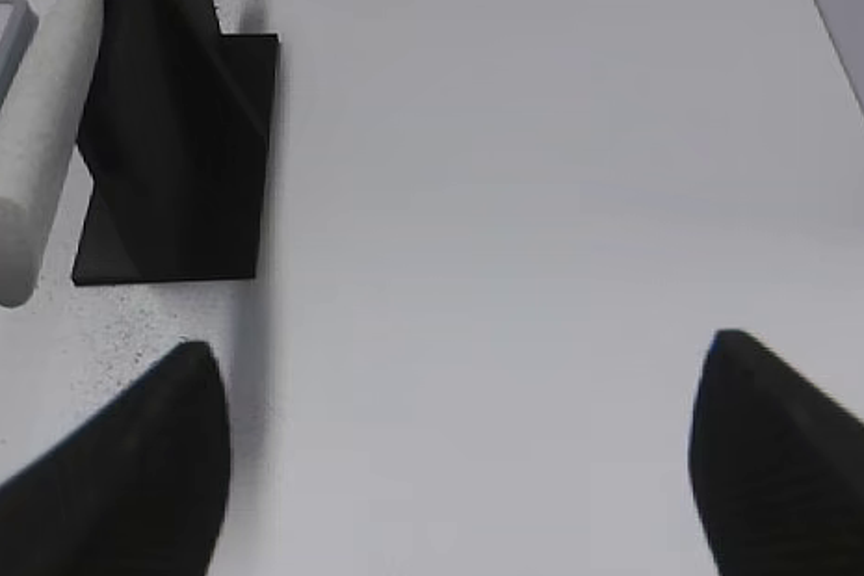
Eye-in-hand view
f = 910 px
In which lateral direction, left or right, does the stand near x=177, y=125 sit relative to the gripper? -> Left, I think.
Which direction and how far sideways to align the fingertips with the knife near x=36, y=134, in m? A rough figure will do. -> My estimate is 0.12m left.
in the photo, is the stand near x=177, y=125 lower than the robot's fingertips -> No.
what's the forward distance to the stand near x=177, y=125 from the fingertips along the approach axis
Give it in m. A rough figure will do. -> 0.27m forward.
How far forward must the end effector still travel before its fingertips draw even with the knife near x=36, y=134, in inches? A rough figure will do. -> Looks like 6in.
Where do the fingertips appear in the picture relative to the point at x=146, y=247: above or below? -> The fingertips appear below the point at x=146, y=247 in the picture.
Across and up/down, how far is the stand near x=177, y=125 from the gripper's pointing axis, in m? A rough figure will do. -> You'd move 0.12m left and 0.05m down.
